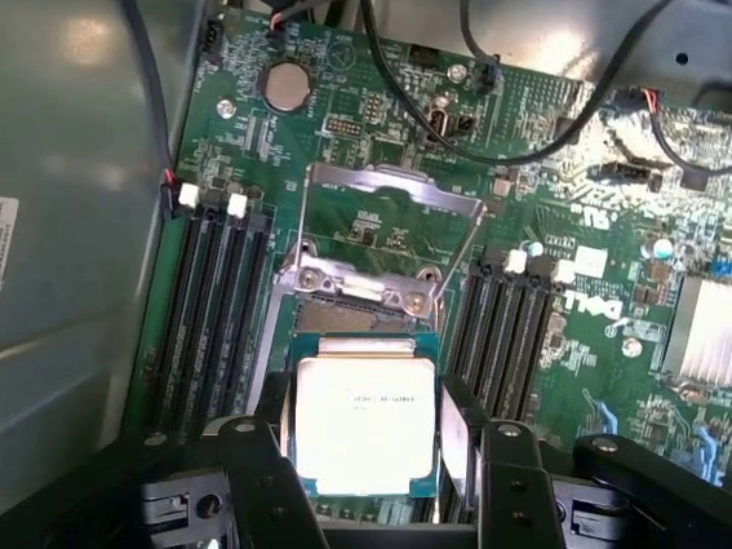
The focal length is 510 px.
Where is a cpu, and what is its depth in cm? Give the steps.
Position in the image: (364, 424)
Opposite edges: (360, 494), (362, 334)
Size in pixels = sqrt((362 - 360)**2 + (494 - 334)**2) = 160 px
Physical size ~ 4.4 cm
Depth = focal length * physical size / size in pixels = 510 * 4.4 / 160 = 14.0 cm
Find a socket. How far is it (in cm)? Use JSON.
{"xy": [359, 314], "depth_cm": 22.0}
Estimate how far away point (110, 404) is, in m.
0.23
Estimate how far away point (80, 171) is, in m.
0.15
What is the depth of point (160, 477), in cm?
9.4
